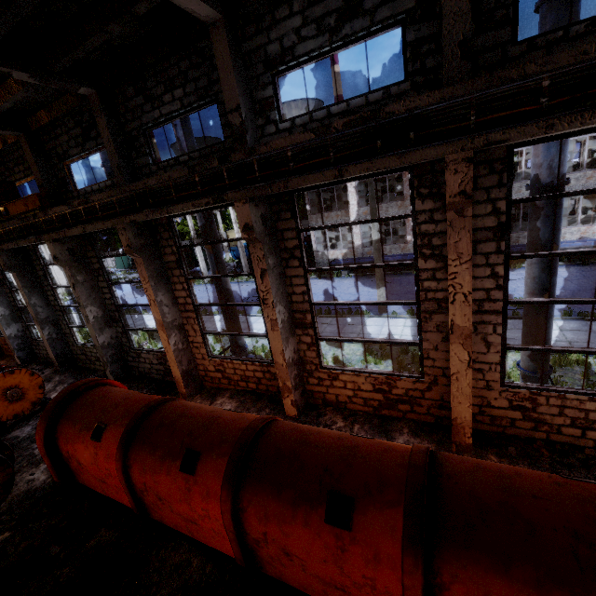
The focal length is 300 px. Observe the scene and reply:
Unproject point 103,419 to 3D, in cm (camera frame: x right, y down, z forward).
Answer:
(-471, 295, 723)

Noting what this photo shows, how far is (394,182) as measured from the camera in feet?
161

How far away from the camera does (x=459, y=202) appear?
5.14 m

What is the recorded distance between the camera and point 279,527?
466 centimetres

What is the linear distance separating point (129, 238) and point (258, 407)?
6642mm

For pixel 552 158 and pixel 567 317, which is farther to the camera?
pixel 567 317

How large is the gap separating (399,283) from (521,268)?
7.90 m

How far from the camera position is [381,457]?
15.4ft

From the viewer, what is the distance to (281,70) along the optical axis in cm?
666

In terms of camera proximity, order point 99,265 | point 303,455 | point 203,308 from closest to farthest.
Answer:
point 303,455, point 99,265, point 203,308

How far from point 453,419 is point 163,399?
22.7ft

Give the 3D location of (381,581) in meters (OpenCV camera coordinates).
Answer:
(1.11, 3.79, 3.98)

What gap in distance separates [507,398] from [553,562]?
4.21 meters

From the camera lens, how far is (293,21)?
616 centimetres

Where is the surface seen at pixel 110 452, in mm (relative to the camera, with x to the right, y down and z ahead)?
(-4228, 3473, 6715)

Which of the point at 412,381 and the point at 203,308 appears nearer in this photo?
the point at 412,381

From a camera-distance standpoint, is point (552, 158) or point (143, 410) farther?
point (143, 410)

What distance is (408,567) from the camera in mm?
3746

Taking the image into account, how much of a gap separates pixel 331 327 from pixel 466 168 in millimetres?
11886

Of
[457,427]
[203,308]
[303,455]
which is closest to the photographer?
[303,455]

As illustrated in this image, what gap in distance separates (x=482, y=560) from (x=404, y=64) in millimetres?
7837

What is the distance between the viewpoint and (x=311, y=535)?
4.41 meters

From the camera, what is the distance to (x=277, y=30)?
6352 mm
